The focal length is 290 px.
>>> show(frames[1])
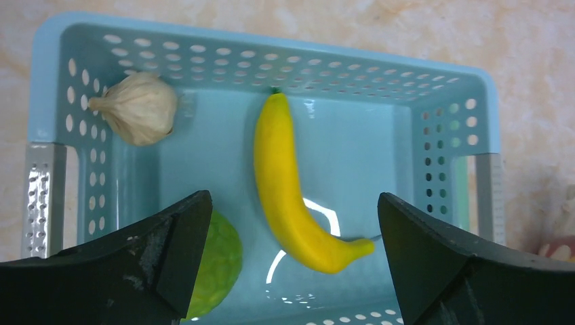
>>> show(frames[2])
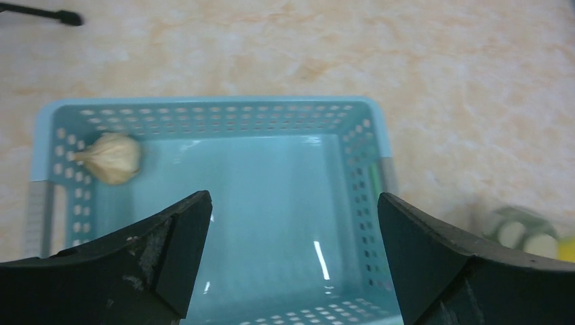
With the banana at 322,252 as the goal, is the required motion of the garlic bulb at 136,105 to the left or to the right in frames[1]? Right.
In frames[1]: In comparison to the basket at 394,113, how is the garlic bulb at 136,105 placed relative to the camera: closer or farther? Closer.
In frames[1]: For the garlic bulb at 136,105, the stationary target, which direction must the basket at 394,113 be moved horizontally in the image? Left.
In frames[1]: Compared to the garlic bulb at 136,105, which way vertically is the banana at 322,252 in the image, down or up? Down.
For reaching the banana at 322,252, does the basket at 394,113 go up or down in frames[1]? Down.
